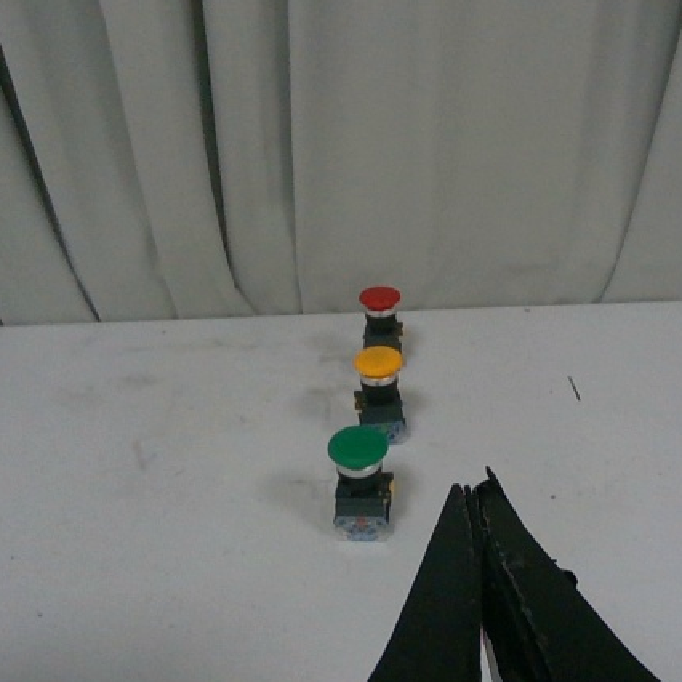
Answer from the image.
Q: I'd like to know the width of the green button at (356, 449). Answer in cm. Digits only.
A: 3.7
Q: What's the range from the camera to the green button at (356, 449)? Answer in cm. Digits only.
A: 39.9
